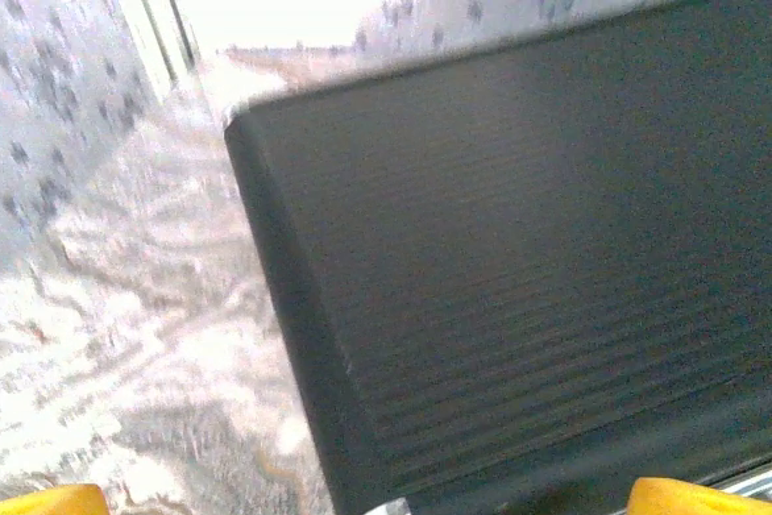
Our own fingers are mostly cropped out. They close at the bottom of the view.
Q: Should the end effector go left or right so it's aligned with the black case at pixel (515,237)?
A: Right
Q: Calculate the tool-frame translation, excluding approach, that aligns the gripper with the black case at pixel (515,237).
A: Right: 1.8 in, then up: 1.1 in
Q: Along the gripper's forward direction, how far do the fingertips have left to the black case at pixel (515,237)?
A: About 3.1 in
